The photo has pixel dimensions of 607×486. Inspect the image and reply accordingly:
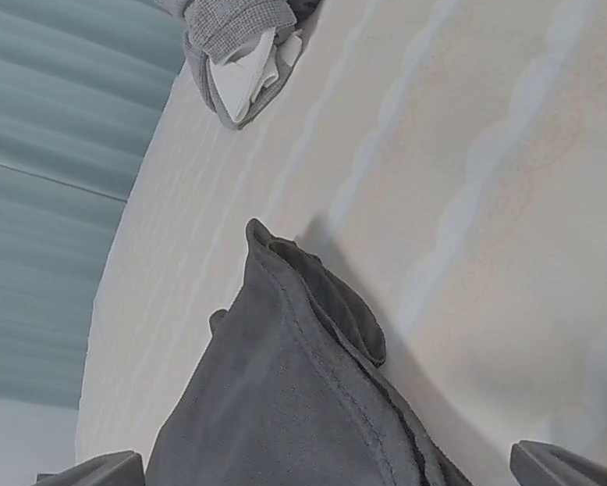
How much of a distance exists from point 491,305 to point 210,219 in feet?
1.065

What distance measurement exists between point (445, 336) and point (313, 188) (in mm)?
133

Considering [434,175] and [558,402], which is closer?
[558,402]

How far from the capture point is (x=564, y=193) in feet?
0.357

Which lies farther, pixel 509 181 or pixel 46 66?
pixel 46 66

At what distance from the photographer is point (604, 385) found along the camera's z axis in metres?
0.085

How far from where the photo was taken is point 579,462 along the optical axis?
68 mm

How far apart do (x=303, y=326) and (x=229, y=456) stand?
0.090m

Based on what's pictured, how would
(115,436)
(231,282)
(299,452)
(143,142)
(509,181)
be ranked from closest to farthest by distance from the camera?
1. (509,181)
2. (299,452)
3. (231,282)
4. (115,436)
5. (143,142)

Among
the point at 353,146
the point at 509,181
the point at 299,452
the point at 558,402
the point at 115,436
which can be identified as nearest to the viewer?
the point at 558,402

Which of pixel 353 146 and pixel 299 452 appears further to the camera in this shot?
pixel 353 146

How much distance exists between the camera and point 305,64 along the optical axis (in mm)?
308

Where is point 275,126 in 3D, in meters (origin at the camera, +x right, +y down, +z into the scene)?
(-0.023, -0.094, 0.324)

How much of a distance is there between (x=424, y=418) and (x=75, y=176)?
1.768 m

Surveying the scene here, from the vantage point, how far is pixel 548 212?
0.369 feet

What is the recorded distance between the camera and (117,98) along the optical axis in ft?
4.707

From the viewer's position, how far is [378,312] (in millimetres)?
166

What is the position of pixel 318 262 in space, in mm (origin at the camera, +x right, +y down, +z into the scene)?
(7, 9, 187)

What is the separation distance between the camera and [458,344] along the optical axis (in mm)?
128

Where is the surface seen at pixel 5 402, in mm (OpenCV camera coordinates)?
(-1903, 998, 2139)

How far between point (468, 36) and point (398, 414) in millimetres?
157

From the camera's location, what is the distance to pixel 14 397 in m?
2.136

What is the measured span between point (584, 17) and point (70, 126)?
5.605 ft
